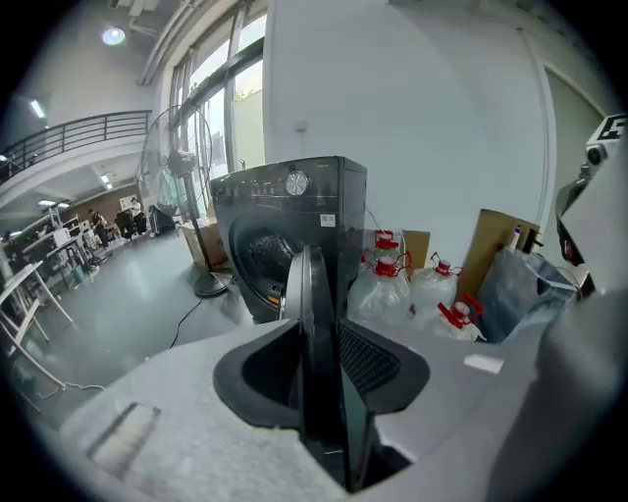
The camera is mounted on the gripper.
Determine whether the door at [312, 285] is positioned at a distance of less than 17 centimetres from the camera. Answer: yes
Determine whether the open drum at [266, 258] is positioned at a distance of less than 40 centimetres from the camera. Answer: no
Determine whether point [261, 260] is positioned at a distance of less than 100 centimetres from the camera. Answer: yes
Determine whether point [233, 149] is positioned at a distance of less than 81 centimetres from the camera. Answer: no
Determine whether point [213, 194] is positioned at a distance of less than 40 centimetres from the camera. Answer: no
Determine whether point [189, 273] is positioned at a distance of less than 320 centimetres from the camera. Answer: yes
